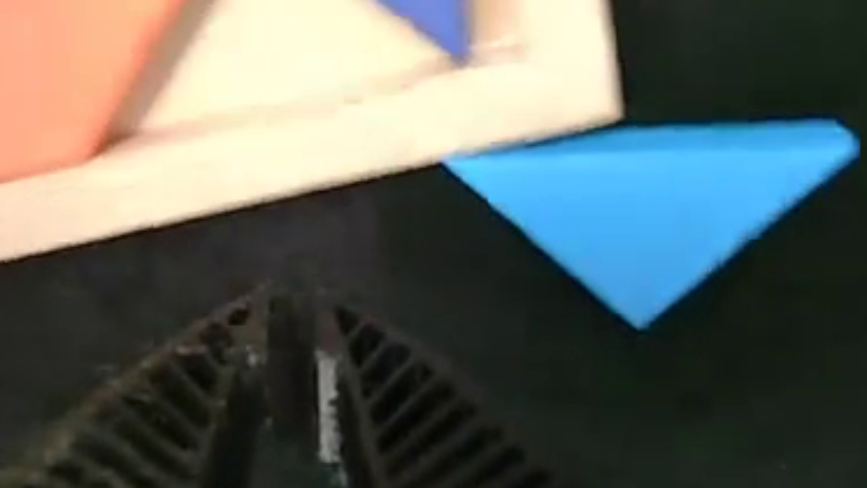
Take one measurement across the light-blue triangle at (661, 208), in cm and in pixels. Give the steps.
Real span ≈ 2.3 cm
Edge pixels: (647, 129), (678, 301)
Span in pixels = √((678 - 647)² + (301 - 129)²) = 175 px
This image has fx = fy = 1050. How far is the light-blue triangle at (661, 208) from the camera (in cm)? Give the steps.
Distance from the camera = focal length · real span / span in pixels = 1050 · 2.3 / 175 = 13.8 cm
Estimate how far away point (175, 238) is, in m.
0.140
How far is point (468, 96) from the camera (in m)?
0.126
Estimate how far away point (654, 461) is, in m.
0.153
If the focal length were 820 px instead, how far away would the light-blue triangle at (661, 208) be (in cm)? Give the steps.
Distance from the camera = focal length · real span / span in pixels = 820 · 2.3 / 175 = 10.8 cm
